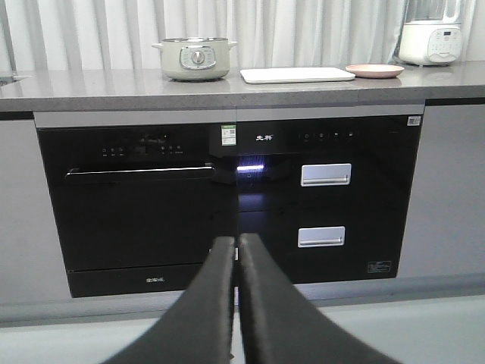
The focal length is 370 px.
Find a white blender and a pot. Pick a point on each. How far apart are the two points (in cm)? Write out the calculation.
White blender: at (432, 33), depth ~ 149.6 cm
Pot: at (189, 58), depth ~ 123.8 cm
Difference across the image ~ 94.7 cm
Depth difference = 149.6 - 123.8 = 25.8 cm
Total distance = sqrt(difference across the image**2 + depth difference**2) = sqrt(94.7**2 + 25.8**2) = 98.2 cm
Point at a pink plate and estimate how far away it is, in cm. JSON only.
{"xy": [367, 71], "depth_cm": 128.3}
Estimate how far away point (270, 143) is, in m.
1.18
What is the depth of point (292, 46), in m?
1.68
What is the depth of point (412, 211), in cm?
131.1
